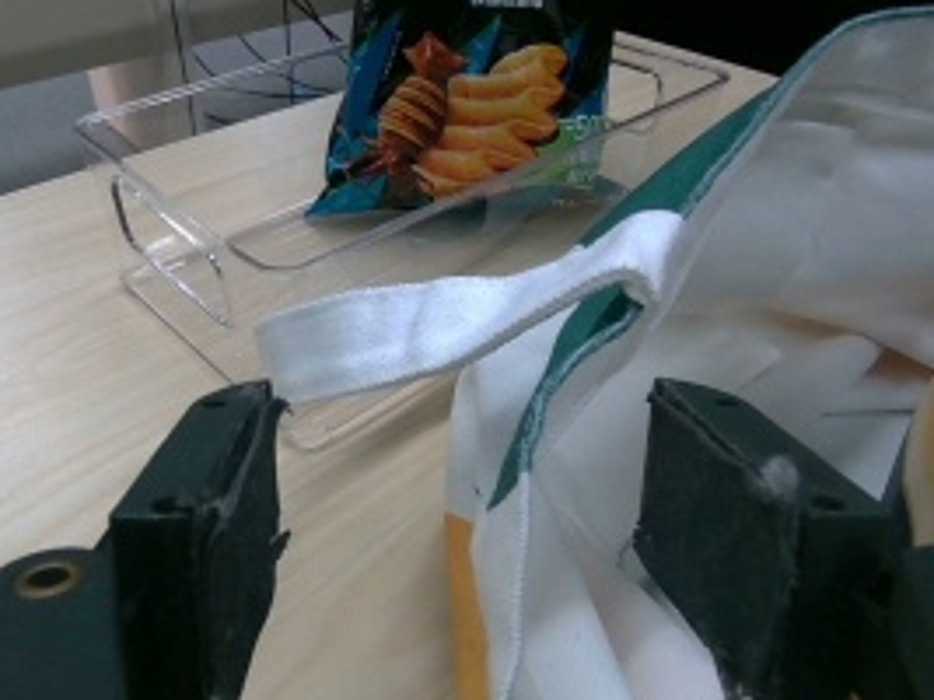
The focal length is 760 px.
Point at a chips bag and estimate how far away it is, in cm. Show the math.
Location: (480, 36)
Opposite edges: (348, 89), (603, 89)
Apparent size = 603 − 348 = 255 px
Physical size ≈ 11.7 cm
Distance from the camera = focal length × physical size ÷ apparent size = 760 × 11.7 ÷ 255 = 34.9 cm
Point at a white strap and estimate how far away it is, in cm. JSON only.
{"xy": [369, 337], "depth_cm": 16.4}
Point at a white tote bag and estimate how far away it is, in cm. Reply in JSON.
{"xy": [914, 194], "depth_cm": 25.1}
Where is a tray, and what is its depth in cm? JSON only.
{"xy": [229, 257], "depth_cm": 23.5}
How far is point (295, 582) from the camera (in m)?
0.23
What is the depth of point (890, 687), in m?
0.07
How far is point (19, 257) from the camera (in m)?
0.37
